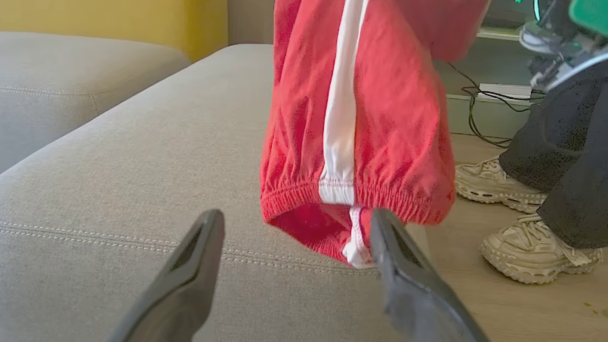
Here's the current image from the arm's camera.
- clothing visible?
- yes
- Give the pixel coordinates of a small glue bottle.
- I don't see any small glue bottle in this image.
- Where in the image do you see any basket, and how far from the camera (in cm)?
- This photo doesn't show any basket.
